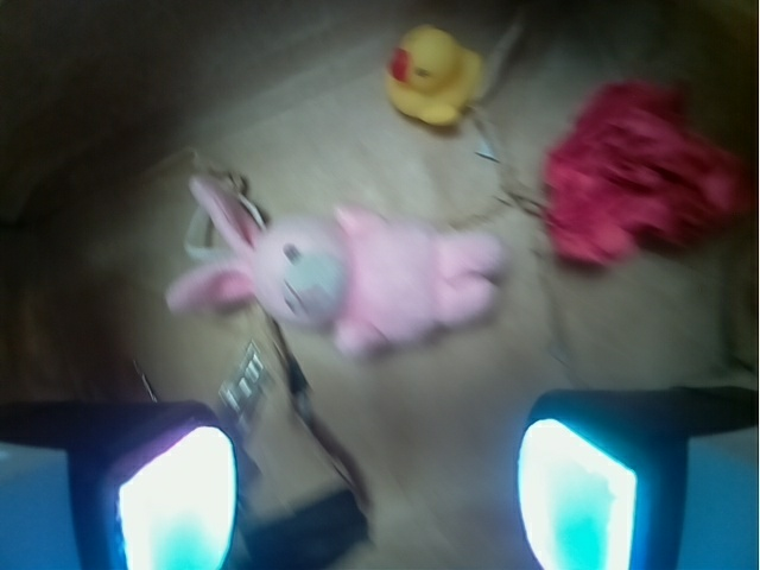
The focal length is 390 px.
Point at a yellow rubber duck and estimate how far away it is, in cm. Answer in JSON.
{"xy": [432, 77], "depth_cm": 12.6}
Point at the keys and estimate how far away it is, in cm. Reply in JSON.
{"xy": [242, 380], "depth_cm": 14.7}
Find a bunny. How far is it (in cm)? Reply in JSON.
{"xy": [356, 279], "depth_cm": 11.9}
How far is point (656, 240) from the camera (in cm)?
13.6
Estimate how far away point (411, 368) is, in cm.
14.5
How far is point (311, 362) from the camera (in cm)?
14.7
